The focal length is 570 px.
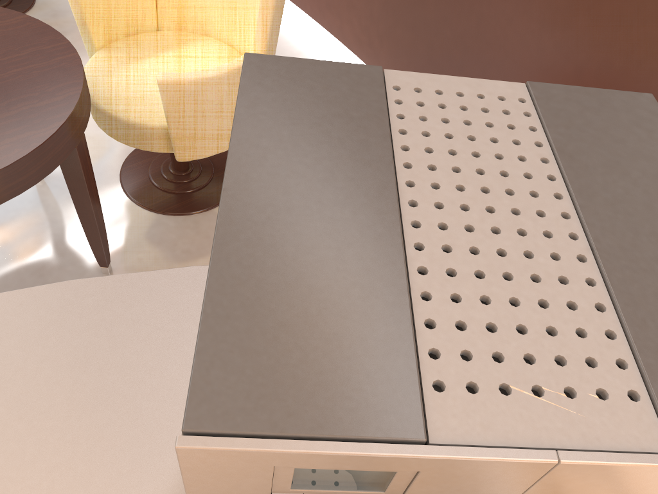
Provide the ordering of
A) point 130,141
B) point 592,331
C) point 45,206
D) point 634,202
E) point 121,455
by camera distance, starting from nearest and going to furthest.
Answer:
point 592,331
point 634,202
point 121,455
point 130,141
point 45,206

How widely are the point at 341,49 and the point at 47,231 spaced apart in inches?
71.0

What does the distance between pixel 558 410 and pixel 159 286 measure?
19.8 inches

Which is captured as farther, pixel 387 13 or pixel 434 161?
pixel 387 13

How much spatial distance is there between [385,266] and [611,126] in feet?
0.62

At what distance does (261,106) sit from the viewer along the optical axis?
0.32m

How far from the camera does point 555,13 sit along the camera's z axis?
5.89ft

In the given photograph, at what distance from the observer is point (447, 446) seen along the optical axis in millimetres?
202

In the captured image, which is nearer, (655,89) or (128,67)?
(655,89)

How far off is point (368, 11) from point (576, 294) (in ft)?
8.71

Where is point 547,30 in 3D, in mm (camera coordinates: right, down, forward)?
(706, -699, 1843)

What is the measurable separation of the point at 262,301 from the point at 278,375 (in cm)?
3

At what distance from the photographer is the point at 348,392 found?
0.69ft

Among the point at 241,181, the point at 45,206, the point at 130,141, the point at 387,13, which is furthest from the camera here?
the point at 387,13

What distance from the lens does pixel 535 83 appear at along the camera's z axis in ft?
1.20

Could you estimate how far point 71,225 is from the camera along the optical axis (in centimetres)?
208

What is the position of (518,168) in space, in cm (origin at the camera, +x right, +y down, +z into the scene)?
(10, -4, 31)

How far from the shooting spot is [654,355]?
24cm

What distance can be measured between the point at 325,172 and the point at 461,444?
15 cm

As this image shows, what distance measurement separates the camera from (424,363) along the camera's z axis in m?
0.23

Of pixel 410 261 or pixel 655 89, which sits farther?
pixel 655 89

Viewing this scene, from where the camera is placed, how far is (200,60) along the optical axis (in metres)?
2.05

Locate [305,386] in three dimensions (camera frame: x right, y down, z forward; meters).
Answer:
(-0.01, 0.05, 0.21)
